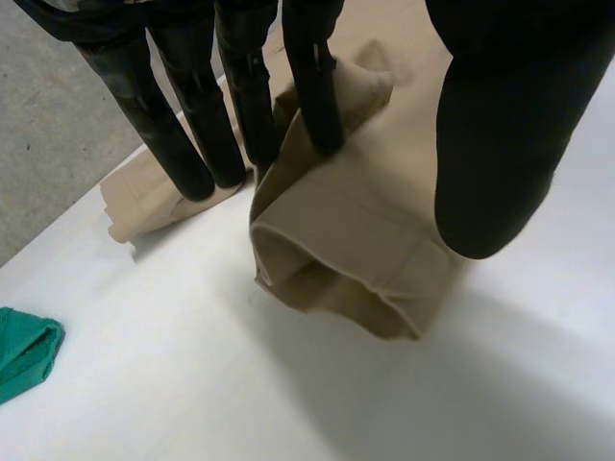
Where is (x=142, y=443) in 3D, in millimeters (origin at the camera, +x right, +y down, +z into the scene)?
(-92, 116, 207)

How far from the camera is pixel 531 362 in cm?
16.1

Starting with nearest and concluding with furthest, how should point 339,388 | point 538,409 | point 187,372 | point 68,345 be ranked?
point 538,409
point 339,388
point 187,372
point 68,345

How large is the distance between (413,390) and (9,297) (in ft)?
1.595

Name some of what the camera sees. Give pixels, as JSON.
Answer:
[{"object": "leg hem", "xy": [336, 289]}]

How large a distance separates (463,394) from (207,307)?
0.168 meters

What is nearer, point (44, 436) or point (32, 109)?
point (44, 436)

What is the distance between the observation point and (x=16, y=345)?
30.6cm

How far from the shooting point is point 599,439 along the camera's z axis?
0.451 ft

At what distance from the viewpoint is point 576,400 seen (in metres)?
0.147

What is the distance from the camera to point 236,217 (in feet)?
1.027

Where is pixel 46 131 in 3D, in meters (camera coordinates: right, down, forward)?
(-0.392, -0.154, 0.559)

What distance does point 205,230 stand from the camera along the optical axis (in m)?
0.317

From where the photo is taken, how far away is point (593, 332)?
0.161 metres

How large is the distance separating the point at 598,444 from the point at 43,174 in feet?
2.276

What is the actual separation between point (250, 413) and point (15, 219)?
570 millimetres

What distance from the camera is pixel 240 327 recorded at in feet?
0.769
